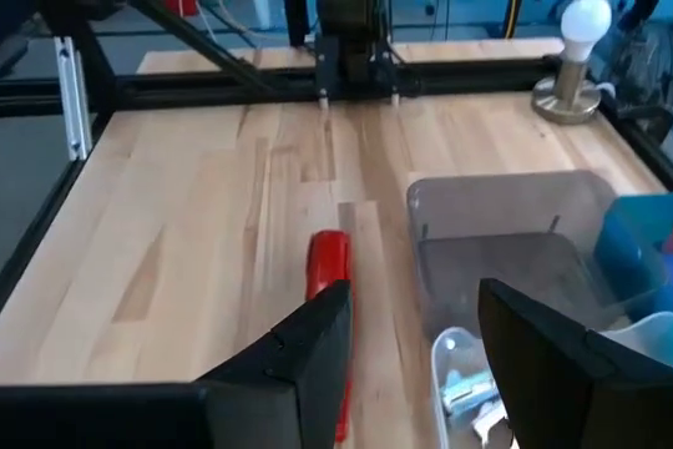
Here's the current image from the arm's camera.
To slide the red stapler at column 328, row 267 until it touches the small metal stapler remover at column 465, row 387, which way, left or right, must the red stapler at column 328, row 267 be pushed as seen in the image?
Answer: Right
To get the red stapler at column 328, row 267 sliding away from the small metal stapler remover at column 465, row 387, which side of it do I hit, right or left, camera view?
Answer: Right
If a hook dragged the blue tray at column 644, row 250 horizontally until it lined up with the picture's centre, would it move left or right?
Answer: Left
